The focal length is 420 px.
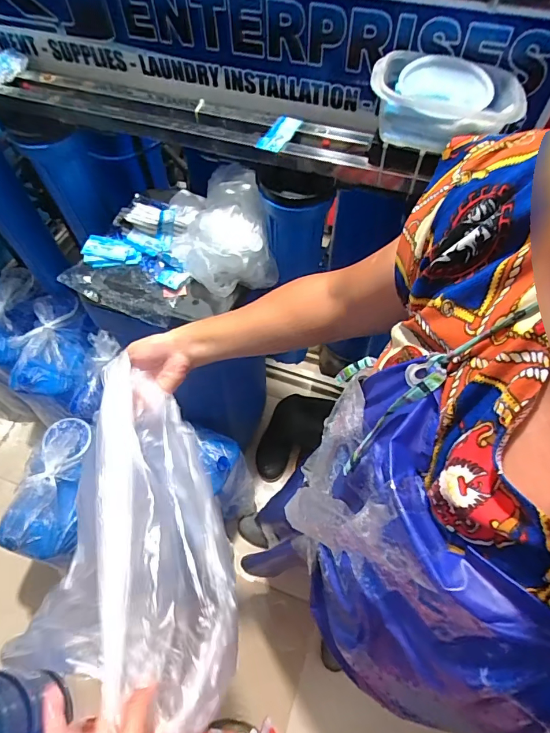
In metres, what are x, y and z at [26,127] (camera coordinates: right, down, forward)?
(-0.437, -0.421, 0.737)

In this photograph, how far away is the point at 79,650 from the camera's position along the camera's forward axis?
402 millimetres

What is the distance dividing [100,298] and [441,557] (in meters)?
0.752

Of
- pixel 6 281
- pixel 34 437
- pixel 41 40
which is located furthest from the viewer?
pixel 34 437

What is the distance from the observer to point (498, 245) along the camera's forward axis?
9.74 inches

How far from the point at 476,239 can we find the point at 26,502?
105.1 cm

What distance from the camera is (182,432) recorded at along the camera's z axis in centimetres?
52.6

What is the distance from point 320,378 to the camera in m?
1.526

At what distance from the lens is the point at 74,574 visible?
1.914 ft

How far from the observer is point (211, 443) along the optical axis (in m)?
1.043

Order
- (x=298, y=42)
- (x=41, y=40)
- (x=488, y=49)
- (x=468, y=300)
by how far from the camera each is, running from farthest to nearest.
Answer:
(x=41, y=40) > (x=298, y=42) > (x=488, y=49) > (x=468, y=300)

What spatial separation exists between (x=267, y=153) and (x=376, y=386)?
1.479ft

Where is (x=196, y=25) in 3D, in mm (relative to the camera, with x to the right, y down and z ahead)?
(-119, -515, 632)

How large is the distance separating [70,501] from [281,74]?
1.011 meters

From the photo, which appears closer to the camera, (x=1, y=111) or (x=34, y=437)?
(x=1, y=111)

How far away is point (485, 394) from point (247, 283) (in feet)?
2.021

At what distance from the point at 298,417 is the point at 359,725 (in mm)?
863

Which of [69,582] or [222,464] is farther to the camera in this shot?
[222,464]

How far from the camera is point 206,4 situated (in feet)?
1.958

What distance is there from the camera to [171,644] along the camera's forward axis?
0.387m

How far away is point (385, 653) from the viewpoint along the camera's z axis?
11.52 inches

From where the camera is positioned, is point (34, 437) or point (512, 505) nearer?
point (512, 505)

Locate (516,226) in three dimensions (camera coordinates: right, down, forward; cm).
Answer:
(13.5, -7.8, 23.4)
